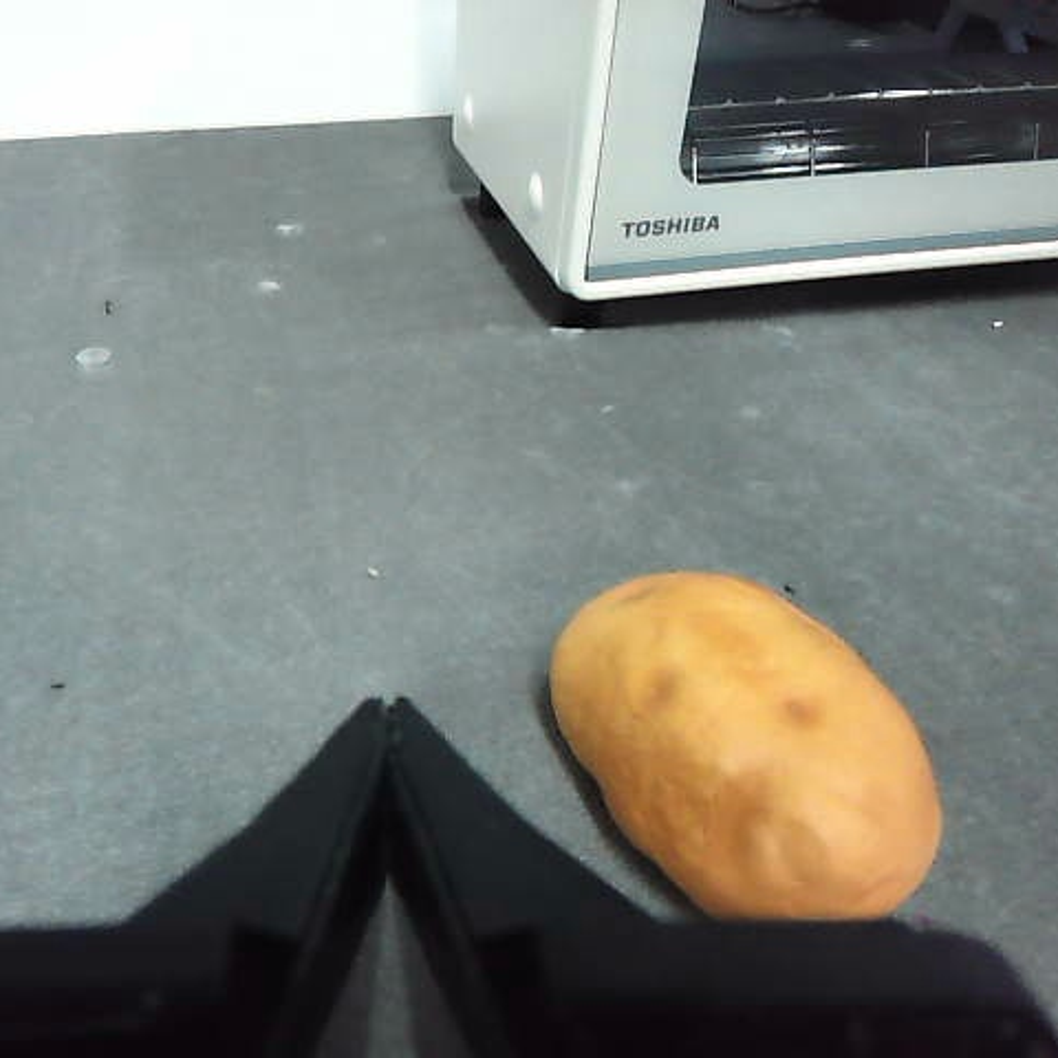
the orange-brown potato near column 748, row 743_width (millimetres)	64
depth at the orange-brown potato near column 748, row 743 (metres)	0.20
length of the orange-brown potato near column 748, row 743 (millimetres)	90
